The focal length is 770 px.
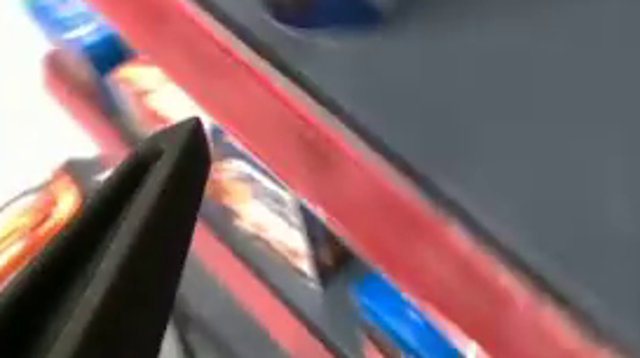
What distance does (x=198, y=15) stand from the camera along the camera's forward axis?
0.347 m

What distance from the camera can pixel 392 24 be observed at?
1.109ft

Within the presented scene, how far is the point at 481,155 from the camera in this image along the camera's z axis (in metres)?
0.293

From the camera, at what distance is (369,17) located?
33.1cm

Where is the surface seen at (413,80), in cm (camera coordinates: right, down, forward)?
(4.0, -4.1, 31.9)

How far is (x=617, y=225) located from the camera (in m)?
0.268

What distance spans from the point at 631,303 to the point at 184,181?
0.191 metres

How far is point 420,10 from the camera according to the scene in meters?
0.341

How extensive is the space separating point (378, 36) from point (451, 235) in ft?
0.339

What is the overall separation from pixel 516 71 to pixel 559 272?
0.310 feet

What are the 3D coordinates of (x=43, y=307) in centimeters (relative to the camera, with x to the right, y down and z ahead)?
(-3.1, 1.5, 9.3)

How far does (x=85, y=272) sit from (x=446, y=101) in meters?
0.231

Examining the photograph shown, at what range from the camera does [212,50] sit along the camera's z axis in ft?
1.131

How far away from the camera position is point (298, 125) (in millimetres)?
320

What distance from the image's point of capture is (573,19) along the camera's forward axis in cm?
32.5

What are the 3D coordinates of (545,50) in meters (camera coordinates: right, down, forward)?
(0.096, -0.056, 0.317)
